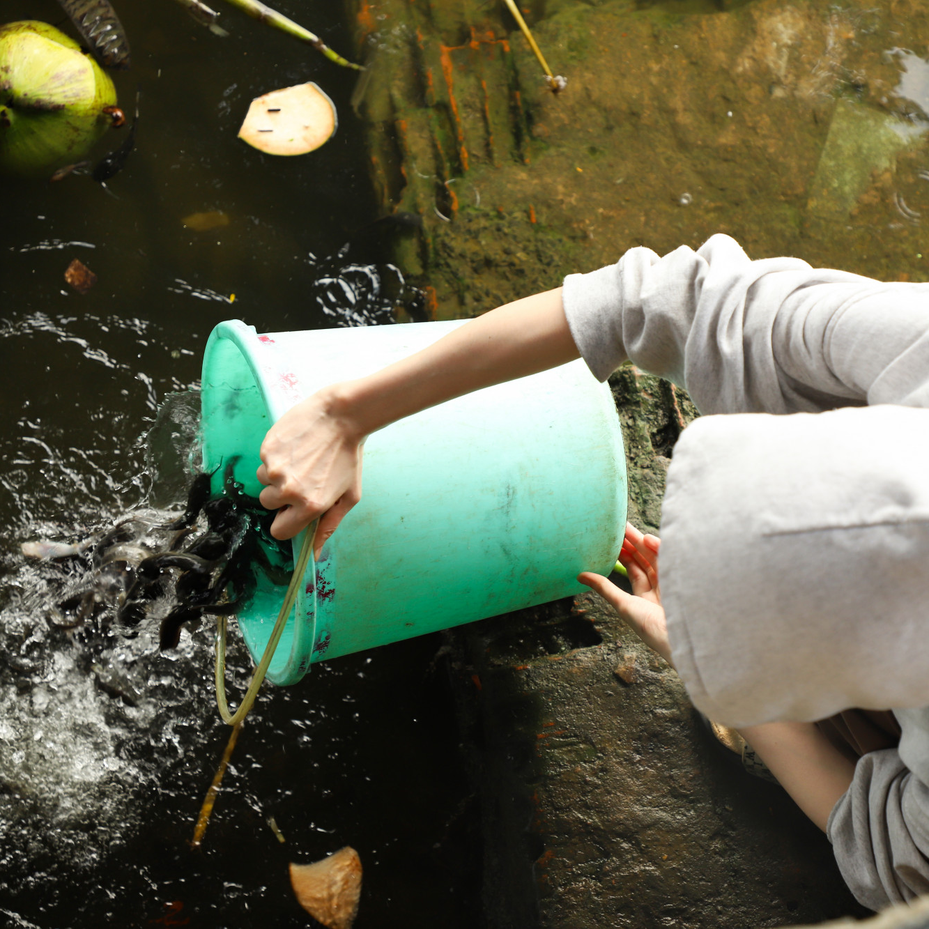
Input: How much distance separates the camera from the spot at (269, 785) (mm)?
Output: about 969 millimeters
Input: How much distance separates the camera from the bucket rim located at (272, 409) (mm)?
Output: about 716 millimeters
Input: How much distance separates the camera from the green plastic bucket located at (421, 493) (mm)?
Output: about 765 millimeters
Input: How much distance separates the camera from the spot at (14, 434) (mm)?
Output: about 1035 millimeters
